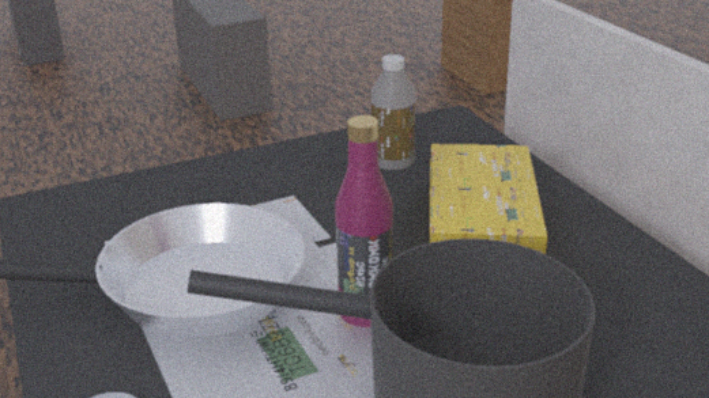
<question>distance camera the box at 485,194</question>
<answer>approx. 1084mm</answer>
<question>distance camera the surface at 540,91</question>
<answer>approx. 1439mm</answer>
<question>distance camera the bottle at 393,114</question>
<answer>approx. 1245mm</answer>
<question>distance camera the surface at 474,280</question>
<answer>approx. 921mm</answer>
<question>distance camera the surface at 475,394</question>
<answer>approx. 744mm</answer>
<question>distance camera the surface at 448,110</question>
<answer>approx. 1471mm</answer>
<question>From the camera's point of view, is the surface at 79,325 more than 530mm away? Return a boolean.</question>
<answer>true</answer>
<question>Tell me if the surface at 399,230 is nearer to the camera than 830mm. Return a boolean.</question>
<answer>false</answer>
